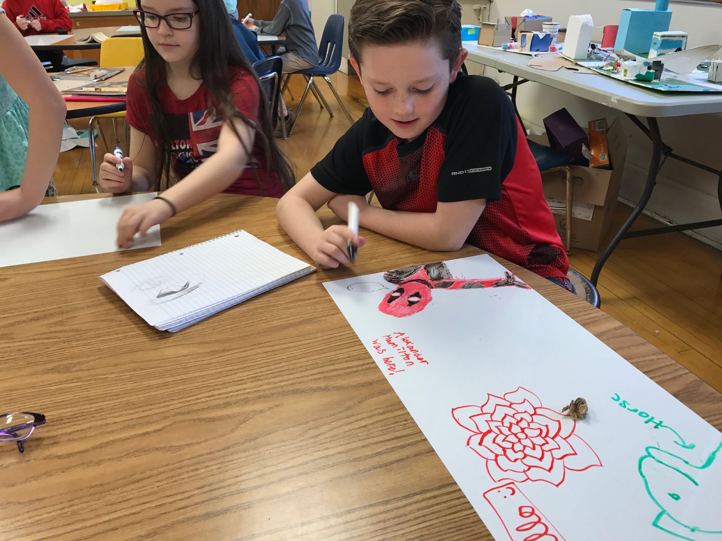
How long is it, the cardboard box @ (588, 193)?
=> Somewhere around 1.3 ft.
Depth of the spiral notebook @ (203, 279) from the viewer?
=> It's 3.0 ft away.
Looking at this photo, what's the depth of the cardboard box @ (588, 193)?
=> About 6.4 ft.
